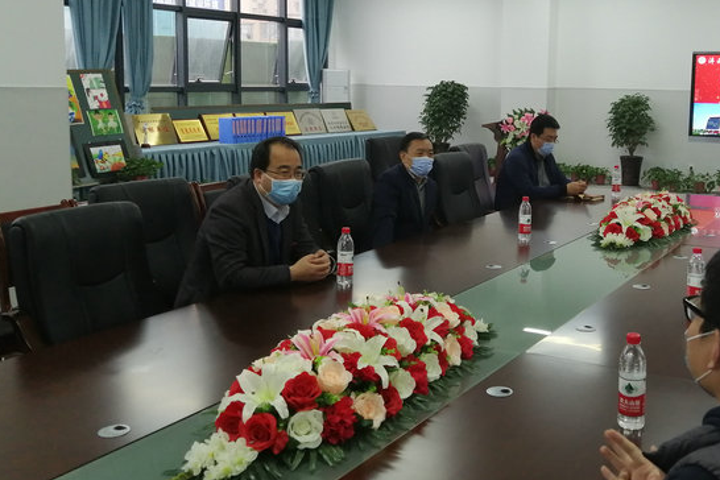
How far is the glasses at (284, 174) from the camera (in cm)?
309.3
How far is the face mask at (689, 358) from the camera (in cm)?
130.0
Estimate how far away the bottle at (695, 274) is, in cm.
302.2
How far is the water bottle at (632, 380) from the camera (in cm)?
196.6
